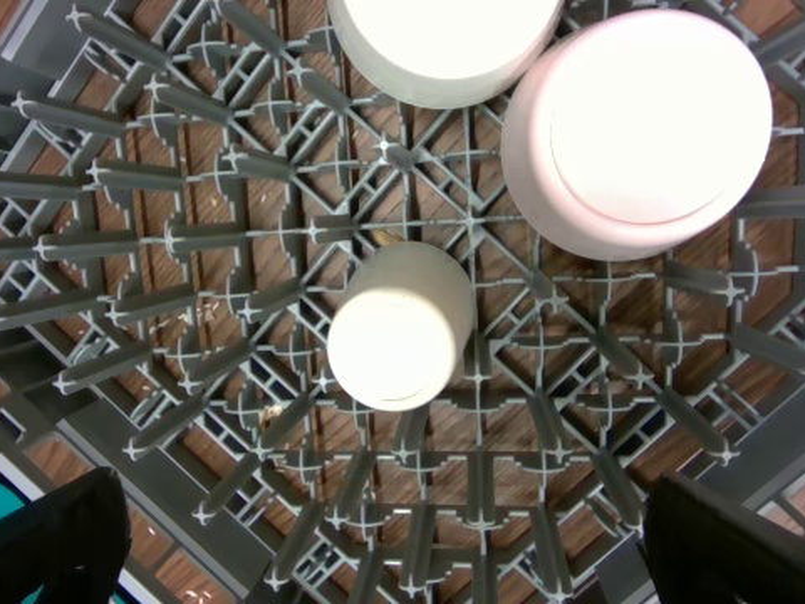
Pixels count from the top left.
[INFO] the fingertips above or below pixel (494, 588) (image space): Above.
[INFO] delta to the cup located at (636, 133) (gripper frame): Right: 10.4 cm / up: 4.1 cm / forward: 16.2 cm.
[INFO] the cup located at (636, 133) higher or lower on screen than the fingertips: Higher.
